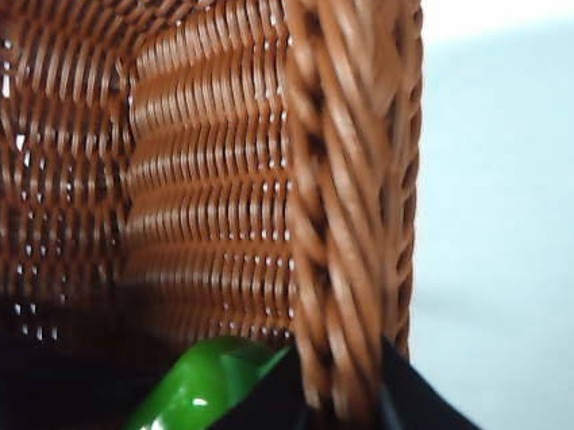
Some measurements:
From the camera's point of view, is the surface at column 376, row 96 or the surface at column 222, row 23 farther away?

surface at column 222, row 23

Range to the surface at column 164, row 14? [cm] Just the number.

24.3

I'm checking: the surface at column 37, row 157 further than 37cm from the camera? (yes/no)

No.

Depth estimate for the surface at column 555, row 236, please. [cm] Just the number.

28.8

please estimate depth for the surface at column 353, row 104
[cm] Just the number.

10.4

